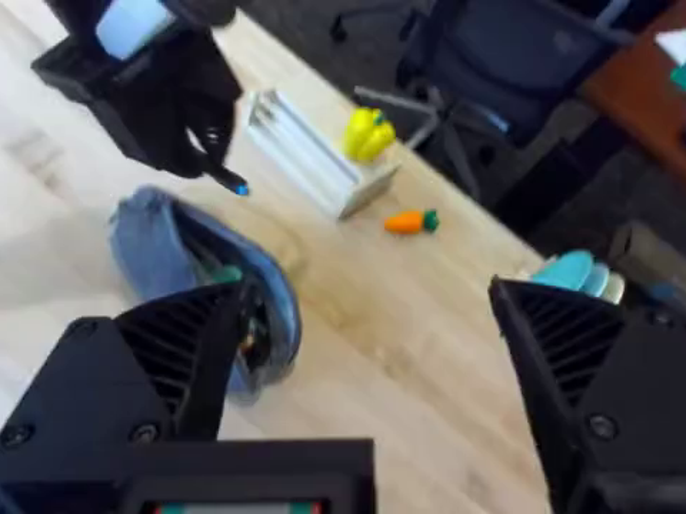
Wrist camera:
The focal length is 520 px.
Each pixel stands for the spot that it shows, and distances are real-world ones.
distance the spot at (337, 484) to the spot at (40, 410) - 7.0cm
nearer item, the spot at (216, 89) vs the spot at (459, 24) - the spot at (216, 89)
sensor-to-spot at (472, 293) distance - 69.2cm
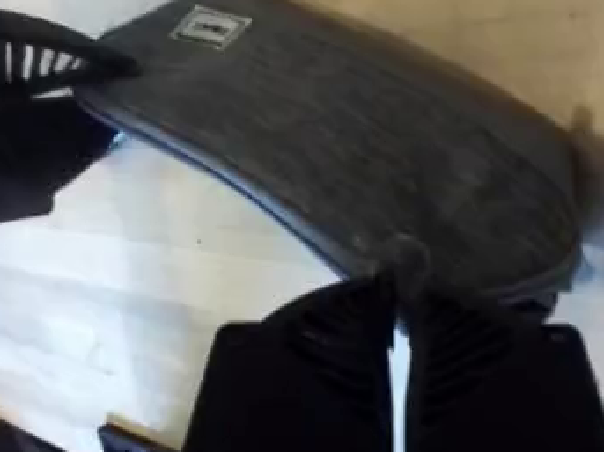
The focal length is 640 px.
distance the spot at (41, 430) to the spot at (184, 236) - 42.7cm
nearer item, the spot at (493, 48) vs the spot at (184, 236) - the spot at (493, 48)
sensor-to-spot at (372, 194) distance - 23.0cm
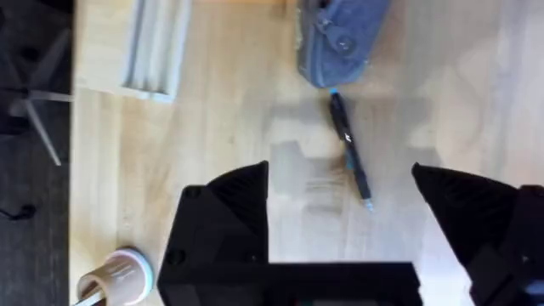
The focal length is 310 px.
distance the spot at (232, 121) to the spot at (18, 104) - 144.7cm
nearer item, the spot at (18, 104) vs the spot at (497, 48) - the spot at (497, 48)
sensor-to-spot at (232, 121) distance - 40.4cm
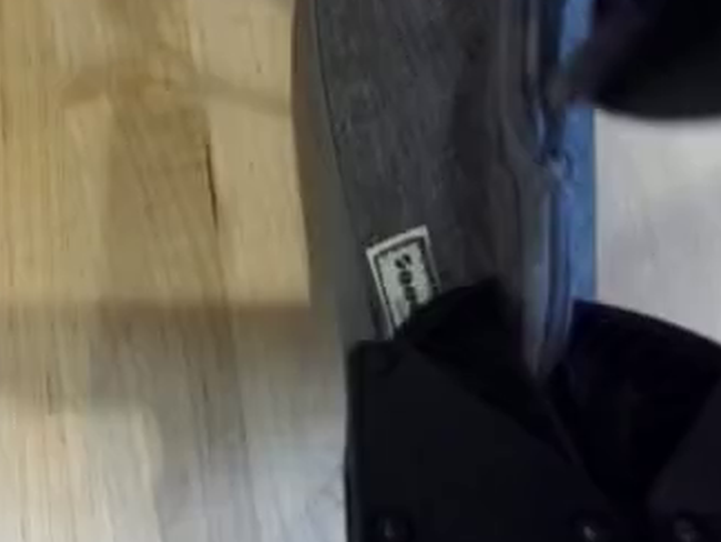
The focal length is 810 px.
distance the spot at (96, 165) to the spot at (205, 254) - 4.8cm
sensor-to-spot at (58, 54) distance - 27.7cm
